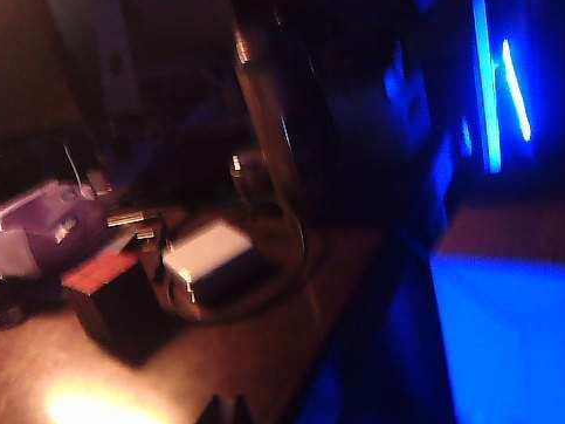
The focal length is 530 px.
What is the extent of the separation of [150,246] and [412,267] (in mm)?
325

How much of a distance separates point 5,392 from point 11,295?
17.9 centimetres

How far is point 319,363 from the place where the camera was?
413mm

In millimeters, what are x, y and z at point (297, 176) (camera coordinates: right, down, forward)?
(17, -40, 594)

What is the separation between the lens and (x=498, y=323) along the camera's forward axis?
0.424 meters

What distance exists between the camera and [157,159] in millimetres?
892

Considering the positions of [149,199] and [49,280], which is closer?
[49,280]

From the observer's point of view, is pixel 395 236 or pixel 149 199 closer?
pixel 395 236

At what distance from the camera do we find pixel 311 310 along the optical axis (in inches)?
18.42

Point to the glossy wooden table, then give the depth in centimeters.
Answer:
(118, 389), 44.5 centimeters

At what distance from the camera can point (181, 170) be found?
0.754 metres

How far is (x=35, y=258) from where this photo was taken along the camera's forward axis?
623 mm

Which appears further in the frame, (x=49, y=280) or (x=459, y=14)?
(x=459, y=14)

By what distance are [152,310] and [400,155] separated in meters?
0.349

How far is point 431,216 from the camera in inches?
25.00

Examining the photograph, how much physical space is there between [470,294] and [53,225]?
19.26 inches

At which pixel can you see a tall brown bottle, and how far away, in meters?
[275, 118], 0.572 meters

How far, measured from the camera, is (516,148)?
2.517 ft

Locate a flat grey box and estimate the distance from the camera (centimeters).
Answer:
(208, 259), 53.7 centimeters

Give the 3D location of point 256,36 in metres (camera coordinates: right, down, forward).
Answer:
(-0.027, -0.183, 0.552)
